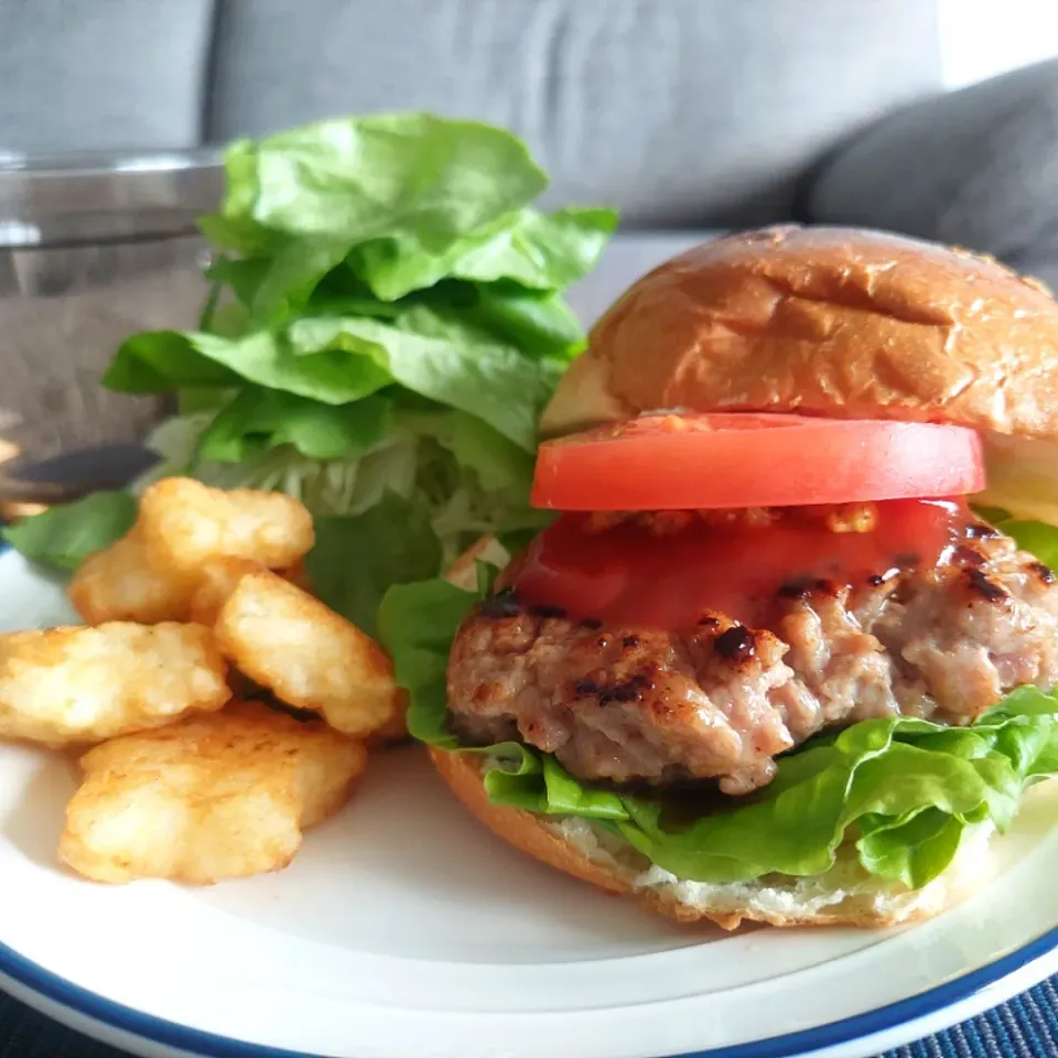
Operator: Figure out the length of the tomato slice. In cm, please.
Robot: ~7.1 centimeters
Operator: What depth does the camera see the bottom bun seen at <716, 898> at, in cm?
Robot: ~25.3 centimeters
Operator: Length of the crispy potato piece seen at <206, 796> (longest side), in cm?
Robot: ~5.1 centimeters
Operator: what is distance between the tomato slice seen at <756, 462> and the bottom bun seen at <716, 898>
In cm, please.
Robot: ~6.8 centimeters
